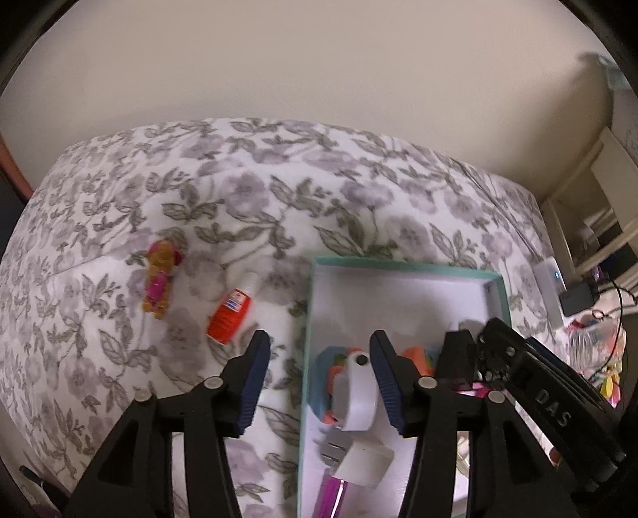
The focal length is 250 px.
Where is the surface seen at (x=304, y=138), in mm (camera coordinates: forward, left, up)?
(342, 21, 212)

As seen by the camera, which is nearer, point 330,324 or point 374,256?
point 330,324

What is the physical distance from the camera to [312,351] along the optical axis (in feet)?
0.714

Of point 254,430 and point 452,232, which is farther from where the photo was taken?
point 452,232

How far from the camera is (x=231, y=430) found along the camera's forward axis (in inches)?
2.43

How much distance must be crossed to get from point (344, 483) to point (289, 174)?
35.1cm

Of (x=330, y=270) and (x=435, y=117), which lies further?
(x=435, y=117)

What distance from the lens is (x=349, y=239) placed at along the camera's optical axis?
27.3 cm

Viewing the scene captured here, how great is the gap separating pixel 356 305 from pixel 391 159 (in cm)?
24.3

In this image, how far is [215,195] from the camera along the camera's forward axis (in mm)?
282

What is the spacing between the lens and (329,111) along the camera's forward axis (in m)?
0.349

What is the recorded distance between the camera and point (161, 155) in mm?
318

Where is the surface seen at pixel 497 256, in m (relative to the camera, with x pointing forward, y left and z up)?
(0.285, -0.260, 0.025)

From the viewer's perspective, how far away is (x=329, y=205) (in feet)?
0.946

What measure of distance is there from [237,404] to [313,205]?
24.9 cm

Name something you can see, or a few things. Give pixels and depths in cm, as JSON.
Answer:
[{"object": "white roll", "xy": [359, 393], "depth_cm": 14.5}, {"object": "floral cloth", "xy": [279, 191], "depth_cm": 28.9}, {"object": "figurine", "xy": [160, 281], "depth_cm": 20.5}, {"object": "glue bottle", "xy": [231, 311], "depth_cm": 21.1}, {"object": "teal box", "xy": [403, 268], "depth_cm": 24.0}]

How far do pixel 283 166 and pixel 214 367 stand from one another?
0.255 m

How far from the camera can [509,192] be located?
35.3 centimetres
